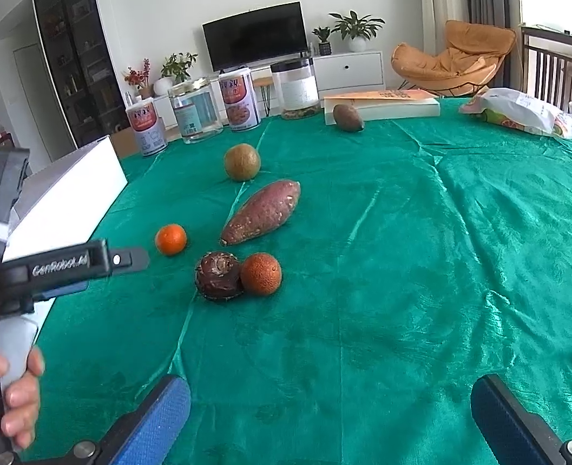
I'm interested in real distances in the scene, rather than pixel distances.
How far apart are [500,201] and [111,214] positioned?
52.8cm

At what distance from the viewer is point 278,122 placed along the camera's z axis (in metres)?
0.65

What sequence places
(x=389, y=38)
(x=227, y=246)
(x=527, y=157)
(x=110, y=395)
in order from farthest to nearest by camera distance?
(x=389, y=38) > (x=527, y=157) > (x=227, y=246) > (x=110, y=395)

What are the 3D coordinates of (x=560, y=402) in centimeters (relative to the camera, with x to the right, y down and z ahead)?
(15.7, 9.3, 12.4)

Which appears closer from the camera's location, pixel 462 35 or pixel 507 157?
pixel 507 157

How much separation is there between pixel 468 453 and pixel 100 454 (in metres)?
0.17

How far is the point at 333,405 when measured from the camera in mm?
168

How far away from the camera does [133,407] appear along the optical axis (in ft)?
0.63

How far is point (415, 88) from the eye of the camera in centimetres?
175.9

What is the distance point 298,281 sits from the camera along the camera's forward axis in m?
0.26

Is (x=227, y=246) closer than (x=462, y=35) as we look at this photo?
Yes

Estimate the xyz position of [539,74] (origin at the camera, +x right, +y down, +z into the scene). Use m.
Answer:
(1.622, -1.157, 1.579)

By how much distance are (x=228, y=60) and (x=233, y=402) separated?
3.13 meters

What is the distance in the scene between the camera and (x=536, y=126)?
40.3 centimetres

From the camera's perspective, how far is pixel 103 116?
3.00 metres

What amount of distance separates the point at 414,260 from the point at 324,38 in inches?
114.34

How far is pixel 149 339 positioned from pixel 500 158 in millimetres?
450

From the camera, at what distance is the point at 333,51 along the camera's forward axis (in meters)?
2.63

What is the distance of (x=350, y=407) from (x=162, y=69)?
3.41 metres

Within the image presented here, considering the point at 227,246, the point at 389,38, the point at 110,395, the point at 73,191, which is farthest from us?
the point at 389,38

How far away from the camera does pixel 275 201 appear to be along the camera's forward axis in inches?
12.24

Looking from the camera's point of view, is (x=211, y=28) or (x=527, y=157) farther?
(x=211, y=28)

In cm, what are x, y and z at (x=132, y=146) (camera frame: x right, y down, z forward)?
(-142.5, -82.3, 279.7)
